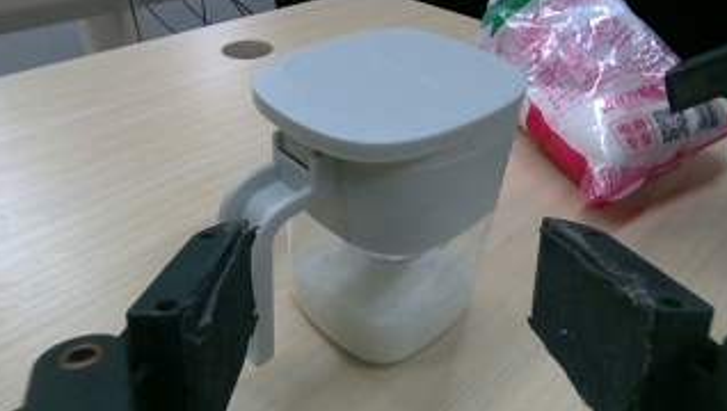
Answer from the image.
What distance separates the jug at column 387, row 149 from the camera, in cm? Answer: 13.7 cm
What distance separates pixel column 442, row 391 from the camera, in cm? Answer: 20.1 cm
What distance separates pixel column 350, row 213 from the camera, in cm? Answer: 16.1 cm
